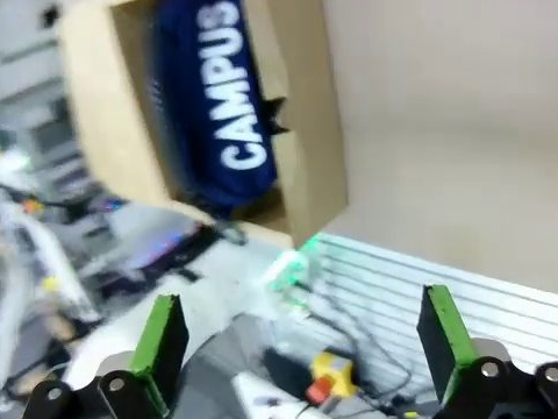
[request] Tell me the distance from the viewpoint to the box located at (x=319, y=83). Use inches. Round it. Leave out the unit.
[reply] 13
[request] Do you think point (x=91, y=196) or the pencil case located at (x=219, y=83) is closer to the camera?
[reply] pencil case located at (x=219, y=83)
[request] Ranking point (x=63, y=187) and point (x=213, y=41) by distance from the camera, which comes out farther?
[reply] point (x=63, y=187)
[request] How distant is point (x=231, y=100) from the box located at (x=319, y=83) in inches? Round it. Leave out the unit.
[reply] 3
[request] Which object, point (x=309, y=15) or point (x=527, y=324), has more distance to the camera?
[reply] point (x=527, y=324)
